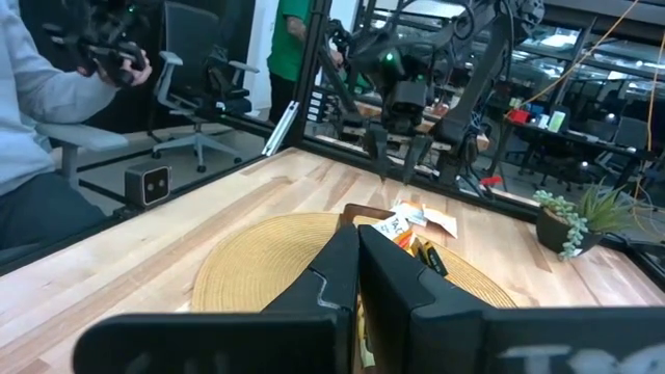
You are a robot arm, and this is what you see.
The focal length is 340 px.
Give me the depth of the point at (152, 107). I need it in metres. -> about 2.98 m
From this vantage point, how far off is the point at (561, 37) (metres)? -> about 3.80 m
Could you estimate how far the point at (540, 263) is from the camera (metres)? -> about 0.53 m
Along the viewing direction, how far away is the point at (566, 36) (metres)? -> about 3.79 m
